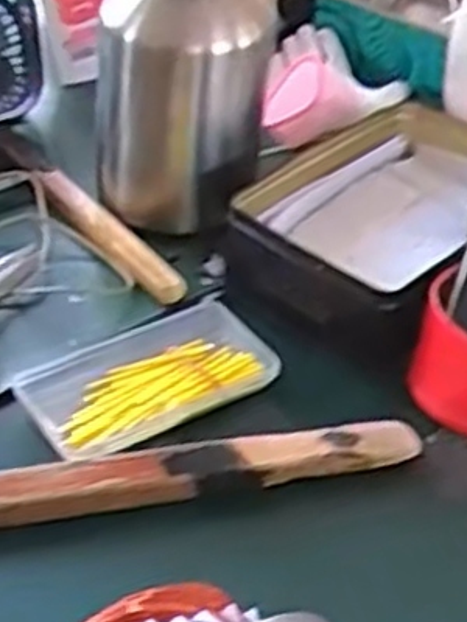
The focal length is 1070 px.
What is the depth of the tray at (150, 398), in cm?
66.5
